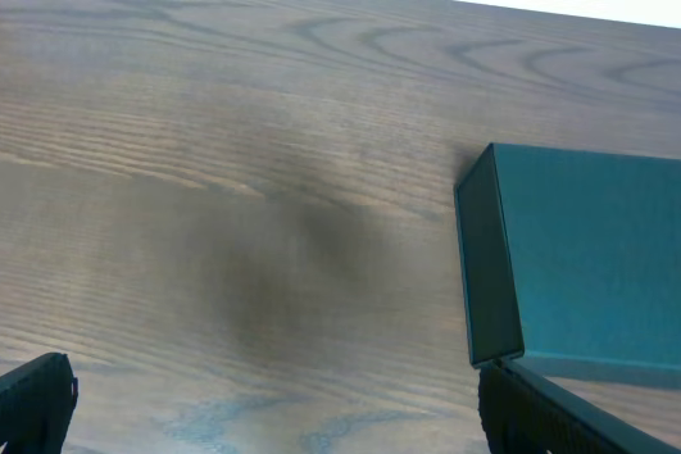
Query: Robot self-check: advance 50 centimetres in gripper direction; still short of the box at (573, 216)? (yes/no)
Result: No.
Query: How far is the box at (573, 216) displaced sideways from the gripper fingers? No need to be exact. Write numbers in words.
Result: Twenty-three centimetres to the right.
